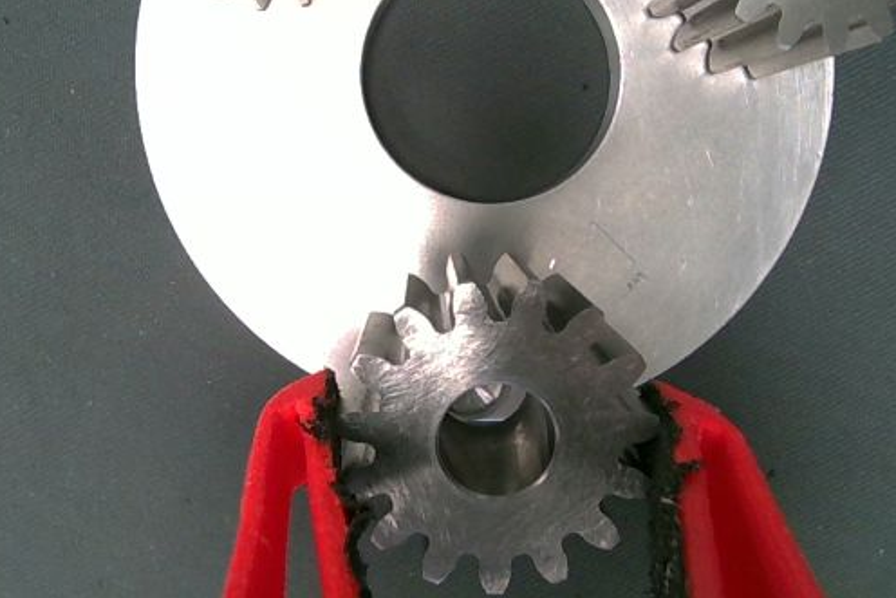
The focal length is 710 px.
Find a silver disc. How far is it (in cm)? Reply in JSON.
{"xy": [291, 206], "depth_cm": 13.6}
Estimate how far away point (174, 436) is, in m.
0.142
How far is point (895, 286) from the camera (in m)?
0.147
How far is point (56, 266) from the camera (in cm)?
13.9
